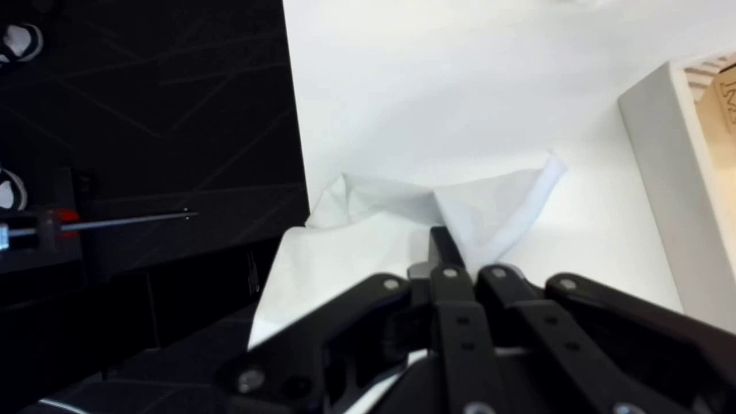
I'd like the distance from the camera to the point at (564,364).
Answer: 8.3 cm or so.
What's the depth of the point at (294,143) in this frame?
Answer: Approximately 109.2 cm.
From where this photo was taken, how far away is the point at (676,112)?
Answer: Roughly 16.7 cm.
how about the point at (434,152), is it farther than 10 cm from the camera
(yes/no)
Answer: yes
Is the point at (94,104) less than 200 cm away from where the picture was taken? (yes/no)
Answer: yes
